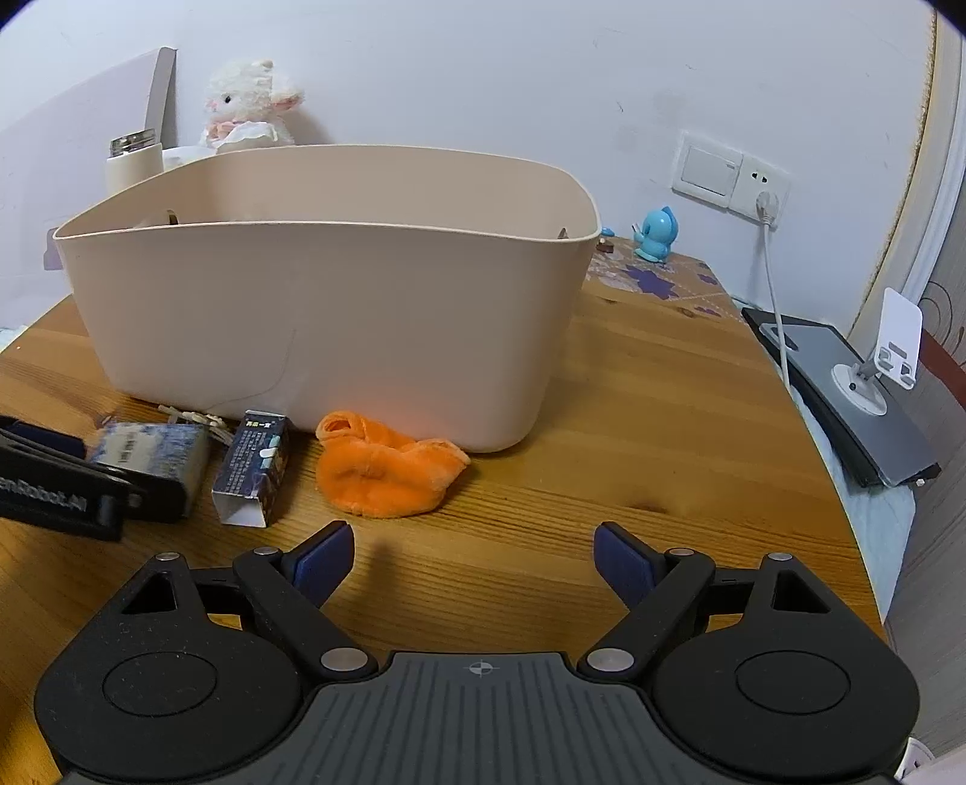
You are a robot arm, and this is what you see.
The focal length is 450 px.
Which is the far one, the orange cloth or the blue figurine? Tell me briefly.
Probably the blue figurine.
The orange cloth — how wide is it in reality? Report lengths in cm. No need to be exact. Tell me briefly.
Roughly 4 cm.
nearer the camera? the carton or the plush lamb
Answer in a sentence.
The carton is closer to the camera.
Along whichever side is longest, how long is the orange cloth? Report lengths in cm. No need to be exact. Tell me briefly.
Probably 6 cm.
